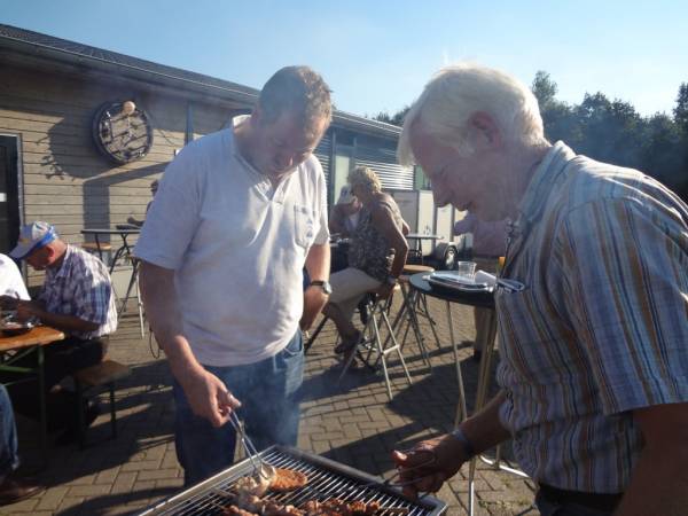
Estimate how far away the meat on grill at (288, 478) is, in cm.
175.8
